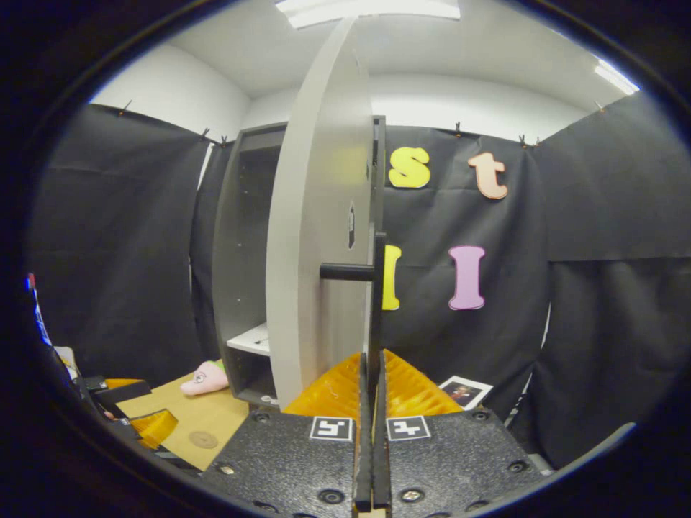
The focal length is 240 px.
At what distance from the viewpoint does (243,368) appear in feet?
1.383

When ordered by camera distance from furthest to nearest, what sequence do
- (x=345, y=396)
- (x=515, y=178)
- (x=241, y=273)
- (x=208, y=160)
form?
1. (x=208, y=160)
2. (x=515, y=178)
3. (x=241, y=273)
4. (x=345, y=396)

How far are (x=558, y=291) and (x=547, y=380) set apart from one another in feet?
1.548

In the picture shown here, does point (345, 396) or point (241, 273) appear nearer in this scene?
point (345, 396)

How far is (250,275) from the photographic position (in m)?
0.467

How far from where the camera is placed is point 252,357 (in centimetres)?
45.0

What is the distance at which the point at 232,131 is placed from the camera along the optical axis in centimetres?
119.0

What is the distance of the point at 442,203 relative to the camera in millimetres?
858

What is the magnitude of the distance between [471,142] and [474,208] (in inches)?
15.72

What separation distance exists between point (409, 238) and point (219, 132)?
1399mm

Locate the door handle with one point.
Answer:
(376, 302)

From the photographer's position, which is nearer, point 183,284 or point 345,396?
point 345,396

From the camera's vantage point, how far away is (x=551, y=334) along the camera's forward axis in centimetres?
63.9

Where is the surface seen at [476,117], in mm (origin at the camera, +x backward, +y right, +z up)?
(-821, 633, 829)

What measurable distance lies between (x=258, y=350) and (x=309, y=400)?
33.2 centimetres

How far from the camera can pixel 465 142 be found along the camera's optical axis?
2.782 feet

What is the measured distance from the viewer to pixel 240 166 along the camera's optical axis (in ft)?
1.401

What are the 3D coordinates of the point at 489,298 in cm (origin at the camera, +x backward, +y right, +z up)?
(-77.6, 56.7, -17.6)
